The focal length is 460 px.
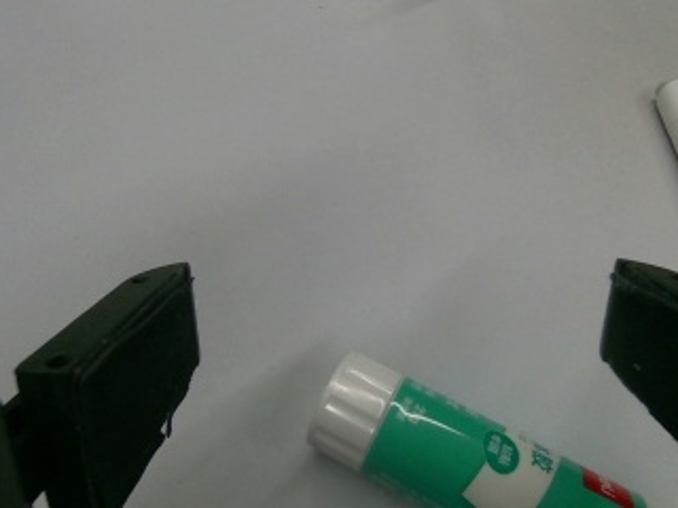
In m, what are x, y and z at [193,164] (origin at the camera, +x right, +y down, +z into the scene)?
(-0.056, -0.035, 0.180)

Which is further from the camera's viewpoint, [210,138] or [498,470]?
[210,138]

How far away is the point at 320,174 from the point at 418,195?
0.04 m

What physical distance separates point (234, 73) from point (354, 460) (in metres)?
0.18

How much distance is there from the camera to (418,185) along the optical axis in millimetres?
176

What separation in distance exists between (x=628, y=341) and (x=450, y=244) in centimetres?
8.2

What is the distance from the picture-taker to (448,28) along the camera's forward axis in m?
0.24

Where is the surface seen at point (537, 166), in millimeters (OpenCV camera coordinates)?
(80, -36, 183)

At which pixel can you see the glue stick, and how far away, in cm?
(454, 449), 9.8 cm

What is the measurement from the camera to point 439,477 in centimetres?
9.7

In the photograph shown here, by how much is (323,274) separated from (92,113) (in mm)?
127

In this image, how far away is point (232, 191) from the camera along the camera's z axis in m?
0.17

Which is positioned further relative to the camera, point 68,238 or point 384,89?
point 384,89

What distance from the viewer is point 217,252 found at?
15.7 centimetres

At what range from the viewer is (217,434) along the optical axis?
0.407ft

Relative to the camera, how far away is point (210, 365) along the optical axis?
5.32 inches

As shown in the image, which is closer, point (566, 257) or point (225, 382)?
point (225, 382)

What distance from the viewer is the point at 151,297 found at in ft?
0.26
